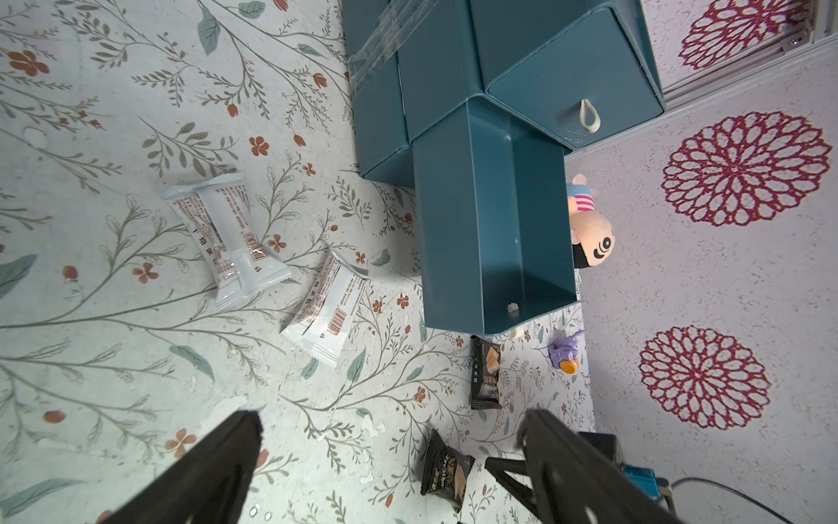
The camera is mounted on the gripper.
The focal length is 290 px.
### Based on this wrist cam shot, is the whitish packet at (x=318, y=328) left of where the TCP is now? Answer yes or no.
yes

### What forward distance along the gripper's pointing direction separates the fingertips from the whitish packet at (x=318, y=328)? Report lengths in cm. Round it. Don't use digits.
thirteen centimetres

